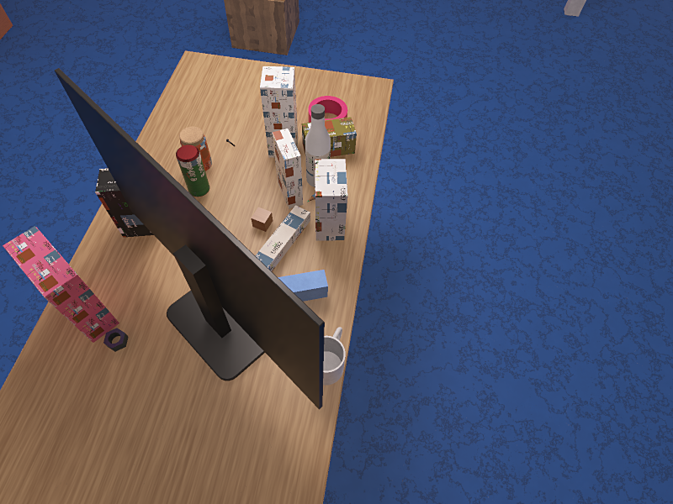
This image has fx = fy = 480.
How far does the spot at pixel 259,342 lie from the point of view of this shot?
0.856 metres
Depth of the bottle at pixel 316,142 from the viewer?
1.102 metres
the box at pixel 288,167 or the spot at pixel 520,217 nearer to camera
The box at pixel 288,167
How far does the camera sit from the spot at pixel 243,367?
0.967 metres
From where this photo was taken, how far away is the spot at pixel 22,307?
1.765 metres
